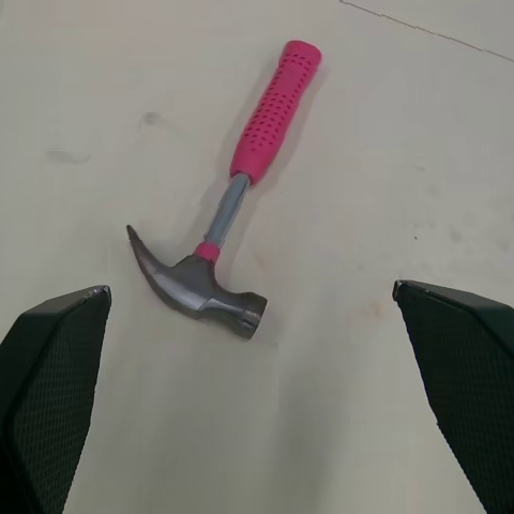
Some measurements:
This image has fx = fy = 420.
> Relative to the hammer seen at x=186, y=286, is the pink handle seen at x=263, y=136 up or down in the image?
up
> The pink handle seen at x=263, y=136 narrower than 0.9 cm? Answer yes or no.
no
